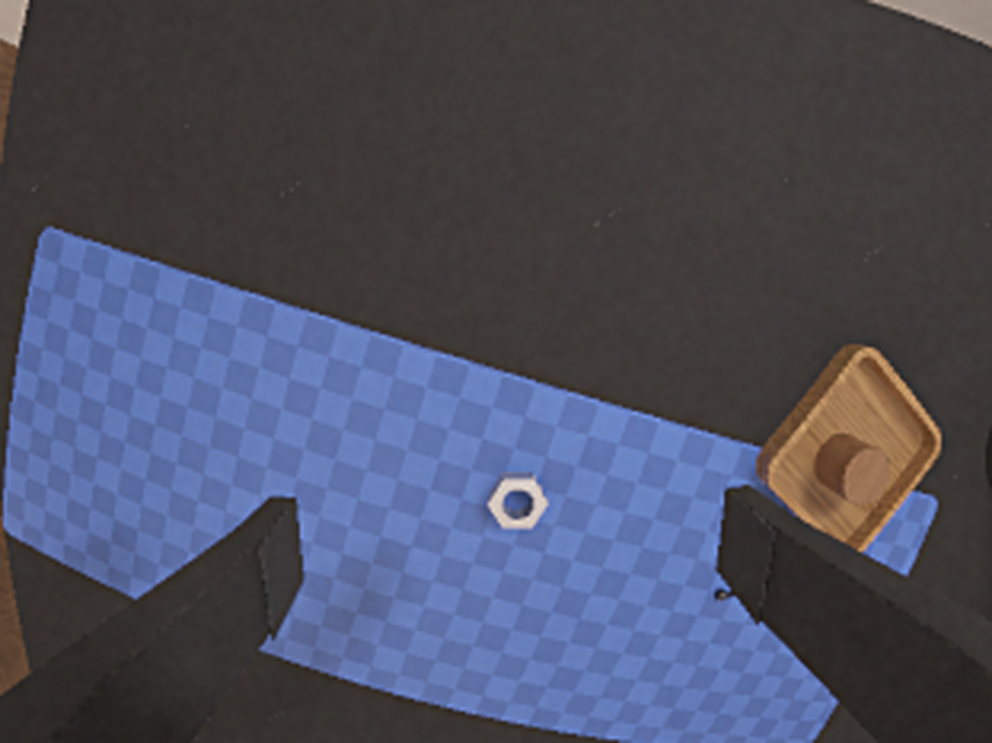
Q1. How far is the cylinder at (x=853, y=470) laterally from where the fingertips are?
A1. 18.7 cm right.

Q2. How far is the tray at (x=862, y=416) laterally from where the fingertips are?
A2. 21.3 cm right.

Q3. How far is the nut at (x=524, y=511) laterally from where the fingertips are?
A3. 1.9 cm right.

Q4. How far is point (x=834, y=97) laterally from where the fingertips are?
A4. 19.3 cm right.

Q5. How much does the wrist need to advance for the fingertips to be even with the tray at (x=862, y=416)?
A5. 17.5 cm.

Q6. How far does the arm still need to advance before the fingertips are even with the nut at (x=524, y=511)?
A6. 17.3 cm.

